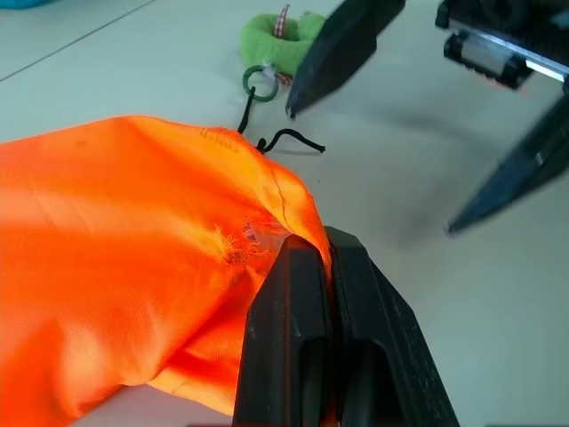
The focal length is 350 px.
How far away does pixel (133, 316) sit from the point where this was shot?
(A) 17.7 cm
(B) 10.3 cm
B
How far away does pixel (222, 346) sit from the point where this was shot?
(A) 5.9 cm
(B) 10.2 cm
B
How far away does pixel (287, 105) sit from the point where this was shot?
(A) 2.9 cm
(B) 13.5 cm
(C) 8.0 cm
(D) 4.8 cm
B
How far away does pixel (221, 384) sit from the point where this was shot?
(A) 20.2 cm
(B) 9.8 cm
B
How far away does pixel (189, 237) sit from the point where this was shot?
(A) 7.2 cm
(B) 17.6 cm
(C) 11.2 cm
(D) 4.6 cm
C
